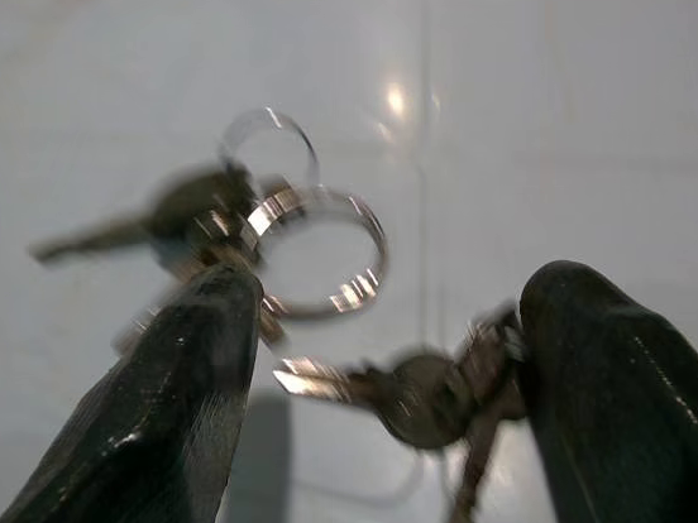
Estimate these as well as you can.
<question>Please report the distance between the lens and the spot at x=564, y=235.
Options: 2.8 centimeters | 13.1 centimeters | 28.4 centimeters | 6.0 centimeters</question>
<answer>13.1 centimeters</answer>
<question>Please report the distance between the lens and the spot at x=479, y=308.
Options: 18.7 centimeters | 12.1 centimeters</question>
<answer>12.1 centimeters</answer>
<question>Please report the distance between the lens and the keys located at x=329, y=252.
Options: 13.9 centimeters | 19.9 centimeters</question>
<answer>13.9 centimeters</answer>
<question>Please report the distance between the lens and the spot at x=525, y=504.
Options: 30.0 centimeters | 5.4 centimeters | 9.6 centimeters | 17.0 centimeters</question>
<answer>9.6 centimeters</answer>
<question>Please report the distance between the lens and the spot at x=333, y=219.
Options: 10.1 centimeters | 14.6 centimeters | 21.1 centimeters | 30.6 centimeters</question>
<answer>14.6 centimeters</answer>
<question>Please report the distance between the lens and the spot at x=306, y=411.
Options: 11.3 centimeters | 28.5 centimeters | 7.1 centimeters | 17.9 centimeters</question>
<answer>11.3 centimeters</answer>
